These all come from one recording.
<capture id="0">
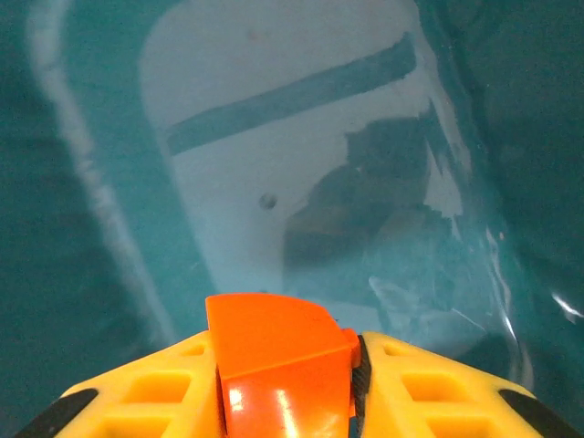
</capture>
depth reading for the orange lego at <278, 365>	6.9 cm
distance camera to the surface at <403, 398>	6.1 cm
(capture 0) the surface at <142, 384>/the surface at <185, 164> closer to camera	The surface at <142, 384>
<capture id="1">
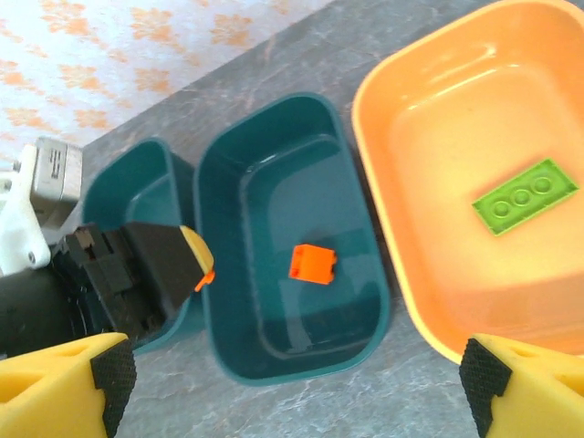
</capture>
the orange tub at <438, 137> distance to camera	31.7 cm
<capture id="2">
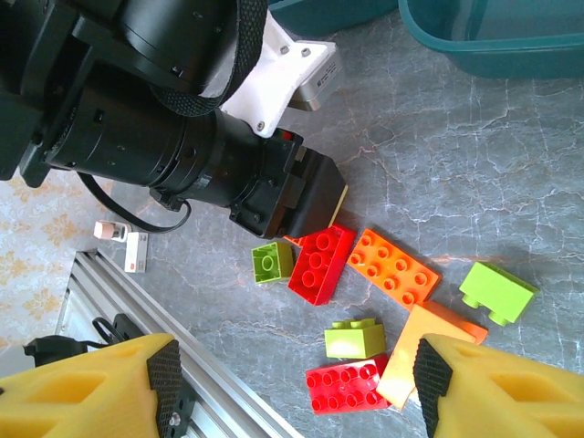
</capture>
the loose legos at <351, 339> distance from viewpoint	24.2 cm
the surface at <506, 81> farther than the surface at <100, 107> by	8.5 cm
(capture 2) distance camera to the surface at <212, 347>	37.9 cm
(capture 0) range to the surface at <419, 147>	11.4 cm
